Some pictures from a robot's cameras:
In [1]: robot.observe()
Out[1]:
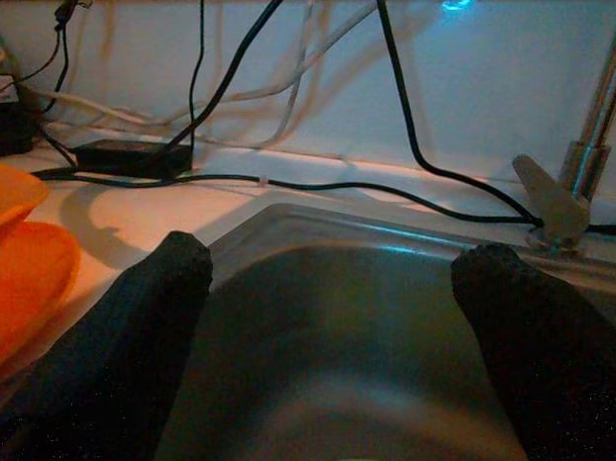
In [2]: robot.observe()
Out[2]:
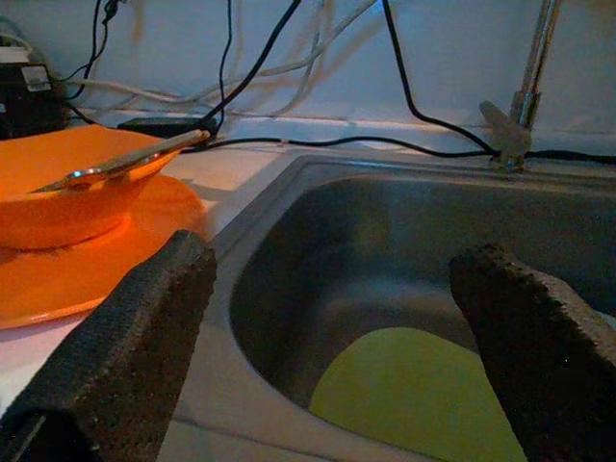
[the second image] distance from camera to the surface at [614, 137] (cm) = 47
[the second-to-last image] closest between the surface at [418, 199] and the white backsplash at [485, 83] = white backsplash at [485, 83]
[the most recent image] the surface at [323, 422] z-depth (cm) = 16
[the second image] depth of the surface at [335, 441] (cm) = 15
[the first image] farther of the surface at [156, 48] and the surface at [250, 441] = surface at [156, 48]
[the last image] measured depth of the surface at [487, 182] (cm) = 44
